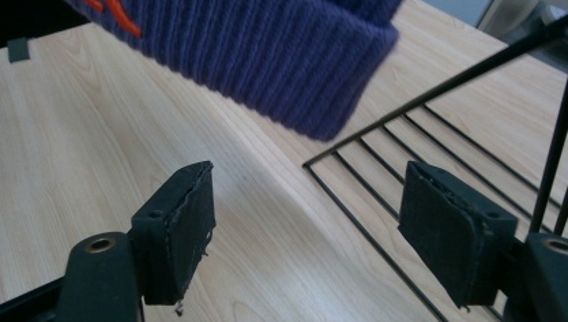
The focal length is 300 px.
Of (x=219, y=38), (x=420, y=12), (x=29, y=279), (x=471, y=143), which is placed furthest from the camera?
(x=420, y=12)

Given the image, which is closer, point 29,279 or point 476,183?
point 29,279

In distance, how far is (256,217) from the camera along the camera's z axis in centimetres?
23.9

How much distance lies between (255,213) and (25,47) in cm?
36.2

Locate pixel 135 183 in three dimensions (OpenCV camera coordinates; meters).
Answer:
(-0.128, 0.019, 0.253)

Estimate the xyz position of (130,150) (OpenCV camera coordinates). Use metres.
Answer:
(-0.143, -0.009, 0.272)

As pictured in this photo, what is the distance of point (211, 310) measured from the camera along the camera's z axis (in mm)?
198

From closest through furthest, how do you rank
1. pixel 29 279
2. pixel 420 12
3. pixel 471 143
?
pixel 29 279, pixel 471 143, pixel 420 12

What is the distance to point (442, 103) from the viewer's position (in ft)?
1.06

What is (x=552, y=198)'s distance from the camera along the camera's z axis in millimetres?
258

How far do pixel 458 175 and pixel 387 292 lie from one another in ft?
0.43

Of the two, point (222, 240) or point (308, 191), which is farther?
point (308, 191)

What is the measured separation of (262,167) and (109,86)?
200 mm

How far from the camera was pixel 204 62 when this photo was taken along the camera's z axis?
163mm

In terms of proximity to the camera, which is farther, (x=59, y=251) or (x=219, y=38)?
(x=59, y=251)

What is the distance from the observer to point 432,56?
0.38m

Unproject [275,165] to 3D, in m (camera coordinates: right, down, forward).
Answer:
(-0.007, 0.004, 0.270)

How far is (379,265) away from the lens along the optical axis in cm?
22.0

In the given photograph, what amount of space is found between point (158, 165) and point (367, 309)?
0.674 feet

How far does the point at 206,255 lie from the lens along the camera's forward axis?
219mm

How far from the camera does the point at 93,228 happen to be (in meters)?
0.23

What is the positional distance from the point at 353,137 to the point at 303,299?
127 millimetres

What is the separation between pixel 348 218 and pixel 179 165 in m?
0.15
